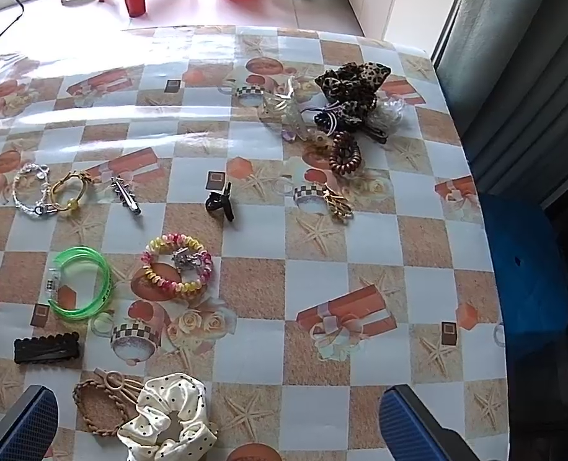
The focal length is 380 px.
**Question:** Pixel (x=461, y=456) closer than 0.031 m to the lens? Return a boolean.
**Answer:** False

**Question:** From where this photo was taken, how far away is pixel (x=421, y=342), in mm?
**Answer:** About 374 mm.

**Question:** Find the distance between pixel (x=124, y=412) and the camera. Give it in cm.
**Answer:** About 30.7 cm.

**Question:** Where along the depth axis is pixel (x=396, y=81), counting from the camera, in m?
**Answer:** About 0.550 m.

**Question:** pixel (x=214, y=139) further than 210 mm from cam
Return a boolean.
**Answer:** True

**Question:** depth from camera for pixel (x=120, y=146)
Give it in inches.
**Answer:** About 17.7 in.

